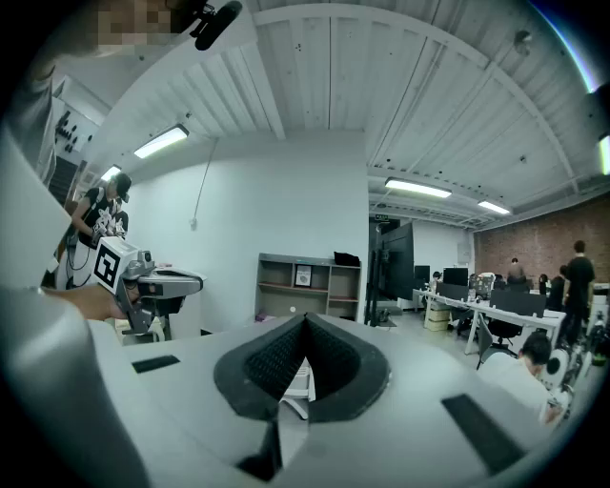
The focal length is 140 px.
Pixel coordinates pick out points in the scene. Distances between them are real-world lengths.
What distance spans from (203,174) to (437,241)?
5.672 m

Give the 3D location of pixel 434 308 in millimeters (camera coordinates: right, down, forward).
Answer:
(2617, 1298, 2203)

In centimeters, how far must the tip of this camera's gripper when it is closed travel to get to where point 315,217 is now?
127.9

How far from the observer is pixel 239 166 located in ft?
4.950

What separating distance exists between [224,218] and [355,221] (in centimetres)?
136.0

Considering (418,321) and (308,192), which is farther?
(418,321)

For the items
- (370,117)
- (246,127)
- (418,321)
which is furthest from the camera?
(418,321)

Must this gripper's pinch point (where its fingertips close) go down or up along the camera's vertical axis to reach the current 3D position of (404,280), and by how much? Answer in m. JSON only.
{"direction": "down", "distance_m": 0.283}

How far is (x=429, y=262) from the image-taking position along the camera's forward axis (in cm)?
339.0

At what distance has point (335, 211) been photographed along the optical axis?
4.377 ft

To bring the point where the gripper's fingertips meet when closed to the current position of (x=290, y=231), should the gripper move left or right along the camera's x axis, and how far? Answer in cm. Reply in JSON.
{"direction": "left", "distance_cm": 13.6}

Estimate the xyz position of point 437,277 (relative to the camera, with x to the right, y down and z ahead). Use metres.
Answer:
(3.300, 0.836, 2.821)

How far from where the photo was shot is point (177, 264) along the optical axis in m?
1.435

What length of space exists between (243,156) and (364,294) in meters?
2.029

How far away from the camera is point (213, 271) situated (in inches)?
54.43

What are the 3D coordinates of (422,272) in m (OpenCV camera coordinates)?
(2.762, 0.651, 2.813)

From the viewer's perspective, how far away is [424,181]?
1.991 meters

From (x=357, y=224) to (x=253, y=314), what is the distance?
133.2cm

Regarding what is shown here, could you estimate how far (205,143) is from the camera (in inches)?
64.33

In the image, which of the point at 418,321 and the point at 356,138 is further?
the point at 418,321

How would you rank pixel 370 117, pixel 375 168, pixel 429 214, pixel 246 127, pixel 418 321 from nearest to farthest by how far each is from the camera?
pixel 370 117 → pixel 246 127 → pixel 375 168 → pixel 418 321 → pixel 429 214

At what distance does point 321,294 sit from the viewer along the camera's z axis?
125.9 centimetres

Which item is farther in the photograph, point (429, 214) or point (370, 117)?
point (429, 214)

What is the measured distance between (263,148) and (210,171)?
2.494 feet

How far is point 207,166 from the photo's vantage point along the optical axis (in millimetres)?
1568

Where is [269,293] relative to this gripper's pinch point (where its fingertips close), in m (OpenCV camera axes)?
(-0.335, 0.409, 1.202)

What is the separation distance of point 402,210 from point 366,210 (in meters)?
2.969
